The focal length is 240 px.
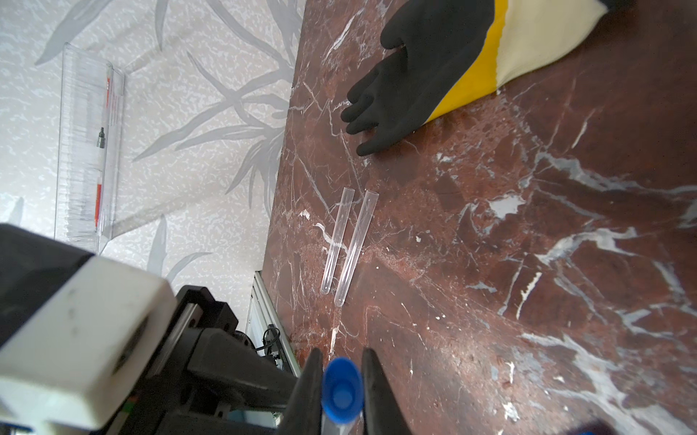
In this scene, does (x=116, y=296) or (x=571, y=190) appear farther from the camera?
(x=571, y=190)

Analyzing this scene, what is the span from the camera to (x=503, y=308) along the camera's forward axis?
165mm

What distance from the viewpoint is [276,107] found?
63.8 centimetres

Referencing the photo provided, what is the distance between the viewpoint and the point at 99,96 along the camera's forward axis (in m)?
0.417

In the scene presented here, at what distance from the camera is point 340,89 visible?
0.384m

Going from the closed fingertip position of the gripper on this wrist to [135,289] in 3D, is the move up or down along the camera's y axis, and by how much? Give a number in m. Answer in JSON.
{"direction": "up", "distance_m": 0.032}

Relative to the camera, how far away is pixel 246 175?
65.3cm

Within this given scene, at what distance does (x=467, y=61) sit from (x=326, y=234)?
26.5 cm

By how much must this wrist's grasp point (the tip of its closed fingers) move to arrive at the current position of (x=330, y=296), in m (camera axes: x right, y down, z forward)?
(-0.015, 0.055, 0.262)

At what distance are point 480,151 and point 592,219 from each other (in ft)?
0.259

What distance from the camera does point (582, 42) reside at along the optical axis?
0.142 m

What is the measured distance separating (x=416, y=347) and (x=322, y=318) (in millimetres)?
180

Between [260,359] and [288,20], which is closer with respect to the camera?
[260,359]

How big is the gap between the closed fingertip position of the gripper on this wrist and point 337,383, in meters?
0.013

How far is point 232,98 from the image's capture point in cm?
59.1

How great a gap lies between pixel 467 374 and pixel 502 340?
0.128 feet

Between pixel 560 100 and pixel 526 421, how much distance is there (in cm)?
18.4

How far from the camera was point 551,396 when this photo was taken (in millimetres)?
141

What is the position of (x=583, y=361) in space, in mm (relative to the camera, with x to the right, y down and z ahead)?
(130, 71, 131)

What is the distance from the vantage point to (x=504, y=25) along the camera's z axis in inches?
6.60

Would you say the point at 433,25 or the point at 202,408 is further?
the point at 433,25

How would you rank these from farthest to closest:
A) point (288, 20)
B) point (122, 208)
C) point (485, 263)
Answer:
point (288, 20) > point (122, 208) > point (485, 263)

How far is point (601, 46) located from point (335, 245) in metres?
0.294

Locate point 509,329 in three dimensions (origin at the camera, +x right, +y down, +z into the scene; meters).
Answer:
(0.111, 0.068, 0.161)

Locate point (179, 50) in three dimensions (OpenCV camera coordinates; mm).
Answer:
(-344, -335, 524)

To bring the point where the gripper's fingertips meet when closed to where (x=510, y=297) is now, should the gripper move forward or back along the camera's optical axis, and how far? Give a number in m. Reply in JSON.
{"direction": "forward", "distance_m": 0.067}

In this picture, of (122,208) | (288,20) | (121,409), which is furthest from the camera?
(288,20)
